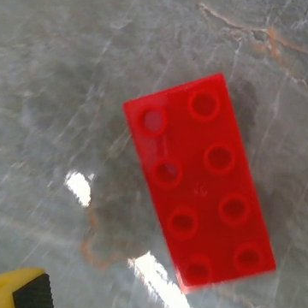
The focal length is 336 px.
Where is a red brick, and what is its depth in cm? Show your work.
Position in the image: (201, 191)
Opposite edges: (172, 88), (230, 280)
Span in pixels = sqrt((230 - 172)**2 + (280 - 88)**2) = 201 px
Actual span ~ 6.2 cm
Depth = focal length * actual span / span in pixels = 336 * 6.2 / 201 = 10.4 cm
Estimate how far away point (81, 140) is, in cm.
12.2
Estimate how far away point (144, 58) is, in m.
0.117
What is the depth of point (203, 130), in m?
0.099
